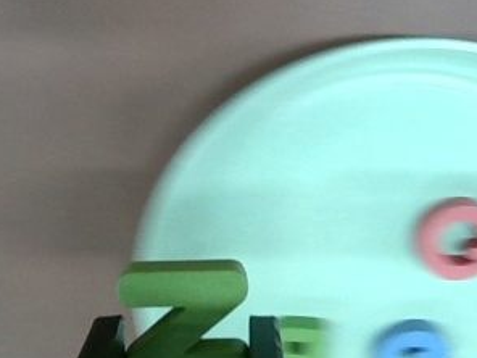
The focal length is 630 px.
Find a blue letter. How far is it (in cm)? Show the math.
Position in the image: (414, 352)
Edges: (374, 355), (452, 355)
Size in pixels = 452 − 374 = 78 px
True size ≈ 3.1 cm
Depth = focal length × true size ÷ size in pixels = 630 × 3.1 ÷ 78 = 25.0 cm
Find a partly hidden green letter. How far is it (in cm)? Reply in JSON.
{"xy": [302, 345], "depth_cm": 26.1}
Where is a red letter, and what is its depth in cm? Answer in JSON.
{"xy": [463, 237], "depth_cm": 24.5}
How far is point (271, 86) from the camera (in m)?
0.21
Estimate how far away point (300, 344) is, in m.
0.26
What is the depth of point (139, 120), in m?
0.24
